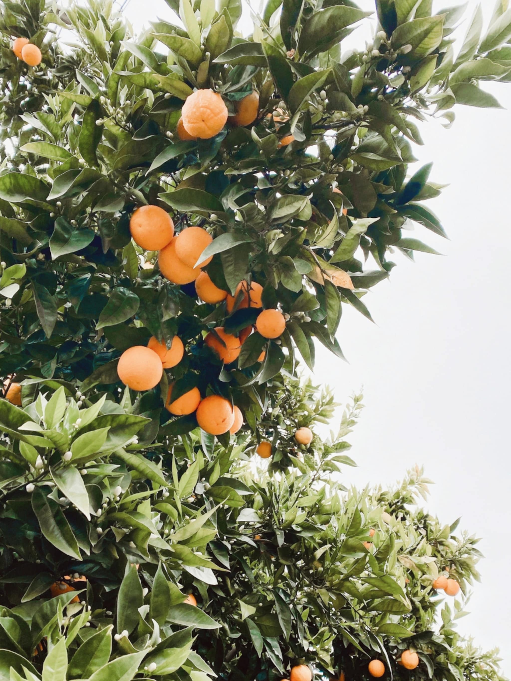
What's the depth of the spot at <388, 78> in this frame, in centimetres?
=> Maybe 94.4 centimetres.
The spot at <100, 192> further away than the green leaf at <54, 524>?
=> yes
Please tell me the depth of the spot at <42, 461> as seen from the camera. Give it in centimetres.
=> Around 85.5 centimetres.
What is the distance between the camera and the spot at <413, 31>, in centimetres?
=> Maybe 90.1 centimetres.
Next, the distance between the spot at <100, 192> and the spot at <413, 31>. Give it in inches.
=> I'd say 18.9 inches.
